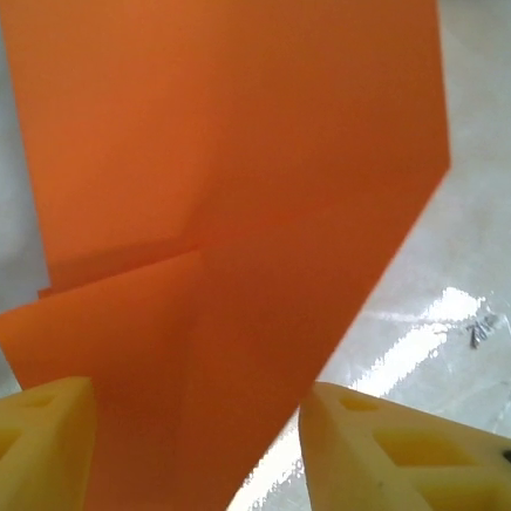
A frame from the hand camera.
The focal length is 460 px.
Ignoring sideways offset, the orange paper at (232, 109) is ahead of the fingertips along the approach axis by 55mm.
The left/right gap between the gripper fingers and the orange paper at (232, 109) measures 9mm to the right.
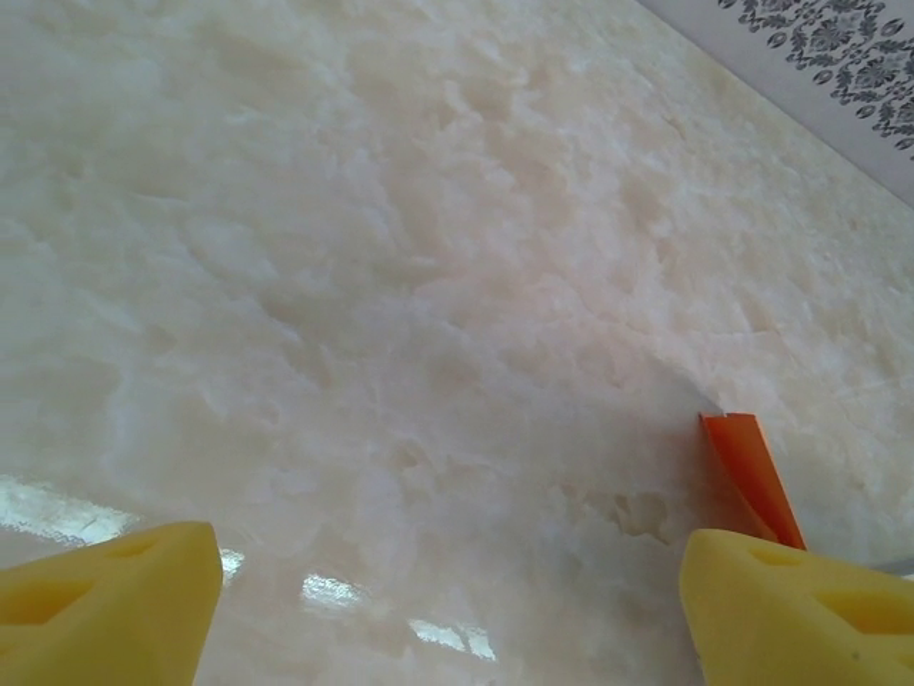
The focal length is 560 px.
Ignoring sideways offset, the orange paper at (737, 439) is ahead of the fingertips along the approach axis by 218mm.
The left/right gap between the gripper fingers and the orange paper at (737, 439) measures 177mm to the right.
